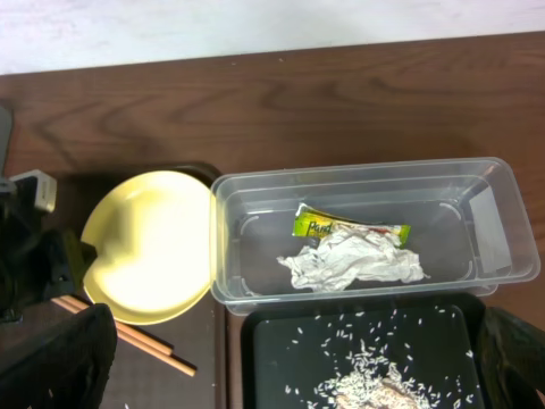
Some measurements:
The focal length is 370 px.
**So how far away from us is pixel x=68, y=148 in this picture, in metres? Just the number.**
0.534

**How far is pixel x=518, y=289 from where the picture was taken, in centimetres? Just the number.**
43.1

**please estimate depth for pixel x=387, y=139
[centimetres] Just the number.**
51.2

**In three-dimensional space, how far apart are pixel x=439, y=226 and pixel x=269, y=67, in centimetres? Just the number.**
34.0

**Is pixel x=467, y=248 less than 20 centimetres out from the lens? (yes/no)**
no

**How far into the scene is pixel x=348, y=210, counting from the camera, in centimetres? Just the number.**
46.8

